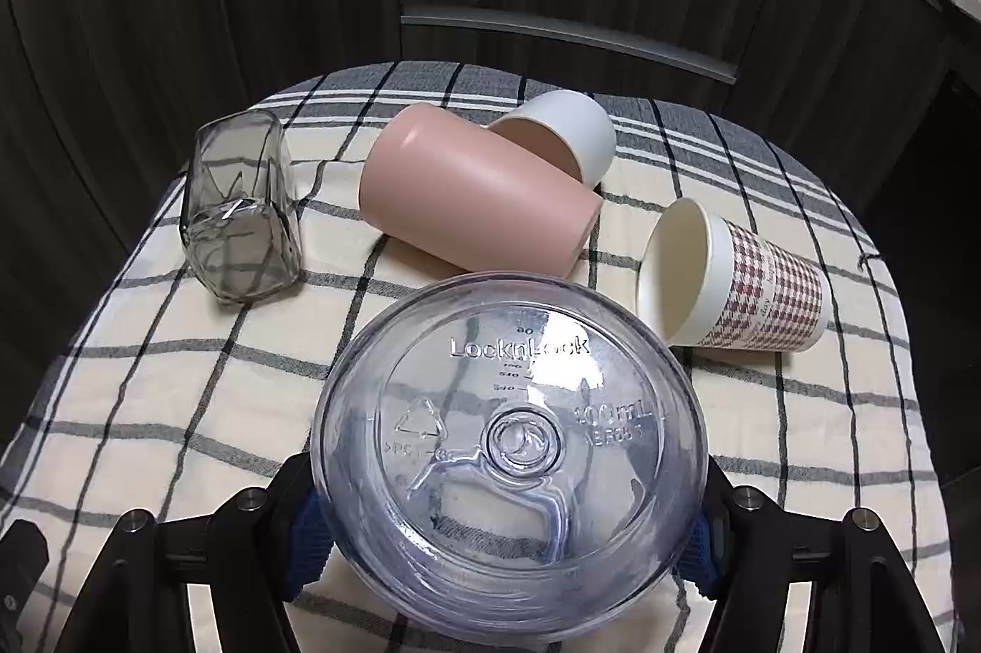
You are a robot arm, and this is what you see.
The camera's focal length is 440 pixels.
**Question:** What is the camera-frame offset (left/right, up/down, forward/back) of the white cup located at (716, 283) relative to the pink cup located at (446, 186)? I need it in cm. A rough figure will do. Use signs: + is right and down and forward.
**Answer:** 11, 4, -2

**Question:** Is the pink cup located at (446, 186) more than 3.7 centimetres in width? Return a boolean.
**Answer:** True

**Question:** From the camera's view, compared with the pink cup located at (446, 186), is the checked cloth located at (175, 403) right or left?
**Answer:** left

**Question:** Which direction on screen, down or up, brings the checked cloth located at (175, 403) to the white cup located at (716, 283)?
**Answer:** up

